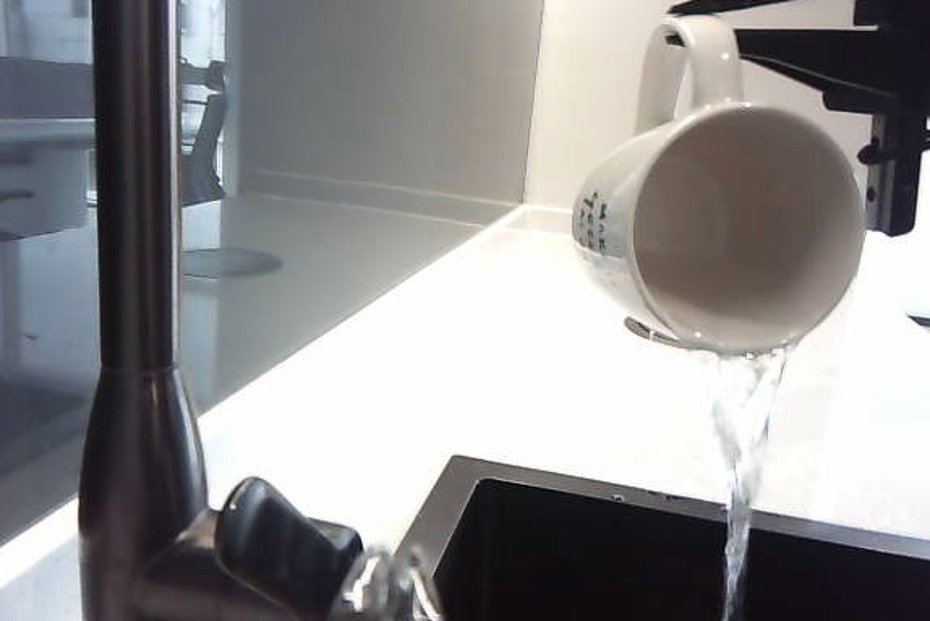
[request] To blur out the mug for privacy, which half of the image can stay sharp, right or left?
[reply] left
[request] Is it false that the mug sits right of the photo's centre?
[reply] no
